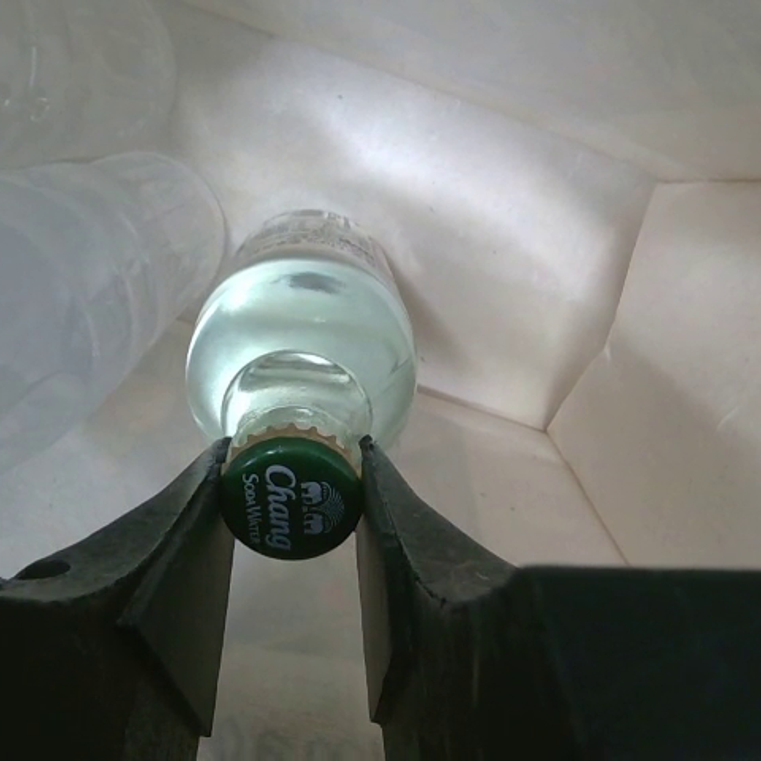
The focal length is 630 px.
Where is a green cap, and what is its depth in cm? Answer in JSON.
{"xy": [271, 476], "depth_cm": 11.5}
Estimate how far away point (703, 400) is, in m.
0.161
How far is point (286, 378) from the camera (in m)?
0.159
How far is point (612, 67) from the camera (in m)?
0.159
